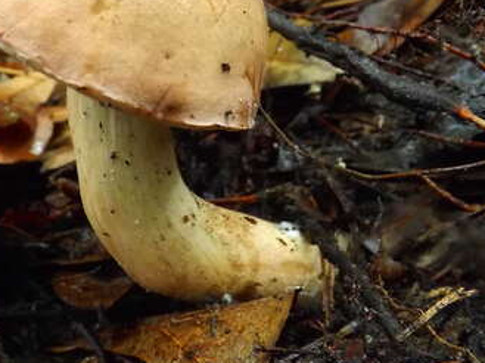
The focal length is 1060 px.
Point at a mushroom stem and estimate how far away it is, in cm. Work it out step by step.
Pixel: (174, 216)
Edges: (71, 130), (313, 292)
Size in pixels = sqrt((313 - 71)**2 + (292 - 130)**2) = 291 px
Real size ~ 6.3 cm
Distance from the camera = focal length * real size / size in pixels = 1060 * 6.3 / 291 = 22.9 cm
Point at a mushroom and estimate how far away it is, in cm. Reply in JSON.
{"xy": [128, 71], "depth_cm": 19.2}
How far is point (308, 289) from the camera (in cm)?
24.6
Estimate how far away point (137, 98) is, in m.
0.193
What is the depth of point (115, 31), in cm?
19.3
